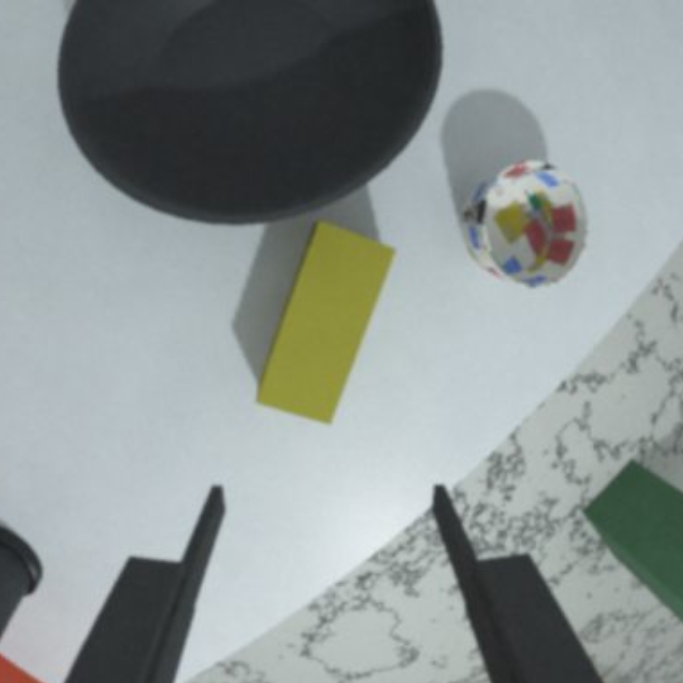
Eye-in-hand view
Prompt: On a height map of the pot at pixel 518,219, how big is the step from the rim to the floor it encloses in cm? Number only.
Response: 5.1

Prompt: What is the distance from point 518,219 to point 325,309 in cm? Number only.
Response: 19.5

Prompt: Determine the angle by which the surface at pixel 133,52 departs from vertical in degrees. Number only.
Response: 47

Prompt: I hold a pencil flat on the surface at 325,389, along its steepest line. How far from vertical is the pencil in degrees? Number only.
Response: 90

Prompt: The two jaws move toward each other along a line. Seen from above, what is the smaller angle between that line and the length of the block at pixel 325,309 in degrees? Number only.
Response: 70

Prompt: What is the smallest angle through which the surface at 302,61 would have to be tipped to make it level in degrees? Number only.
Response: 0

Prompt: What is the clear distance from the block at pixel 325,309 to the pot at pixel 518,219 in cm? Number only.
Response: 6.6

